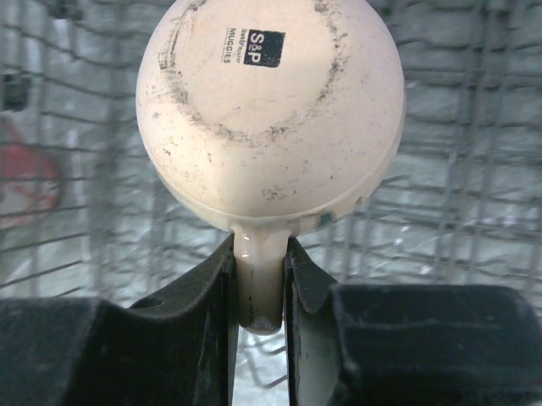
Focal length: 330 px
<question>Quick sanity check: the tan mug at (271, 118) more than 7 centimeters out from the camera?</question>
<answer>Yes.</answer>
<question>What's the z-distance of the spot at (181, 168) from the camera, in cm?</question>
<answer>Approx. 10.8 centimeters.</answer>
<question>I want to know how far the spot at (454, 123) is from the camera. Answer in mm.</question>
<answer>Approx. 265 millimeters.</answer>
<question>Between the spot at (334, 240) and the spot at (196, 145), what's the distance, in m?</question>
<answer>Approx. 0.212 meters.</answer>
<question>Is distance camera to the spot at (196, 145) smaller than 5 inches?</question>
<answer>Yes.</answer>
